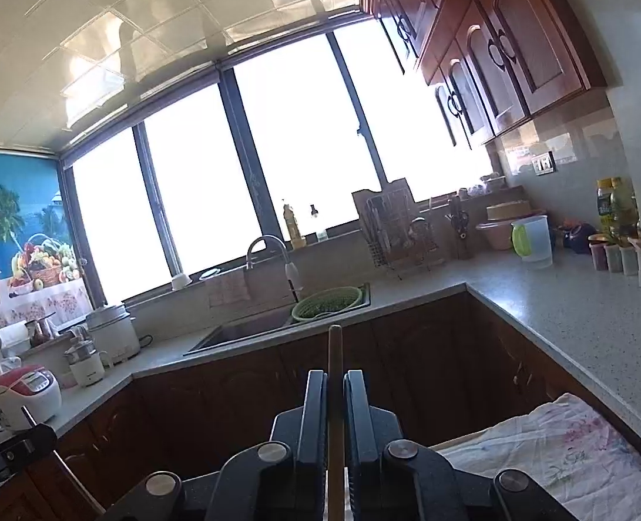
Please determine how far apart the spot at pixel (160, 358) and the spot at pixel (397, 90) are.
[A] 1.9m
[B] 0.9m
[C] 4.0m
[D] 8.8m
[A]

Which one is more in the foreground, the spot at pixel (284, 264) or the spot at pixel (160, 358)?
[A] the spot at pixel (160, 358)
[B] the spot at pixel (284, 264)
[A]

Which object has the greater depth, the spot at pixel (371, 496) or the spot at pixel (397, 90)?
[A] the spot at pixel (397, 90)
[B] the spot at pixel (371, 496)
[A]

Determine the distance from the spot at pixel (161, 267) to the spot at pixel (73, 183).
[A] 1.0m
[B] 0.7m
[A]

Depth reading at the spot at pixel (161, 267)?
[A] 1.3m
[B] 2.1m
[B]

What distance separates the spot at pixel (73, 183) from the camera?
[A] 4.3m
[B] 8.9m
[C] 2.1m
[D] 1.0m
[C]

